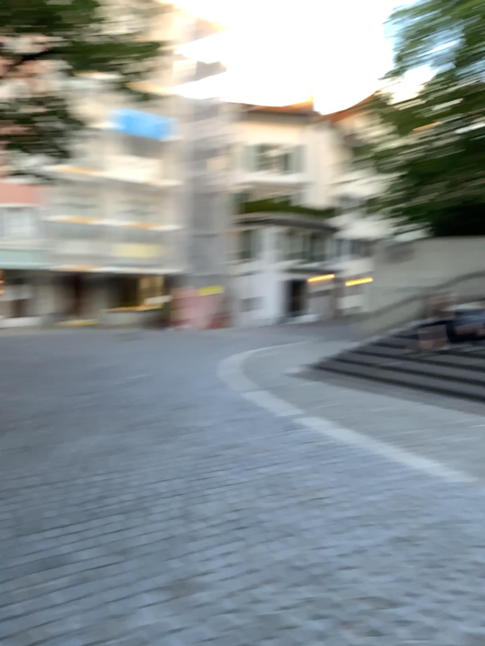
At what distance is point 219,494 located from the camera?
4020 millimetres

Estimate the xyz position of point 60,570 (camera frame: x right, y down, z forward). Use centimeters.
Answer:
(-95, 133, 283)

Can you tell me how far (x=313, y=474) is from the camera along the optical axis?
4555mm

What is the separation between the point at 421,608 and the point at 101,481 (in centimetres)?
252

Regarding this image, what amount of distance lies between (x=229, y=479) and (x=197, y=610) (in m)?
1.86

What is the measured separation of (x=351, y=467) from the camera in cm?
481

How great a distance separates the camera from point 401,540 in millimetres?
3385

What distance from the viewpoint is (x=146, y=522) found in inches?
137

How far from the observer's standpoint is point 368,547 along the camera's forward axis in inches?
128

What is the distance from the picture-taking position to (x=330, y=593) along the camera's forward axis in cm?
270

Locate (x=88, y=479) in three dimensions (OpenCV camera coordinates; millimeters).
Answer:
(-1199, 1282, 4242)

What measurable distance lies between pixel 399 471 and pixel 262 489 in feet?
4.51

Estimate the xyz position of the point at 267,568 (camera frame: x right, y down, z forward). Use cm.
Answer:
(14, 137, 293)

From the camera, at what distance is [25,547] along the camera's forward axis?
10.1ft

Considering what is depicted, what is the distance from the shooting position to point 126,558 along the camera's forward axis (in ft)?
9.80
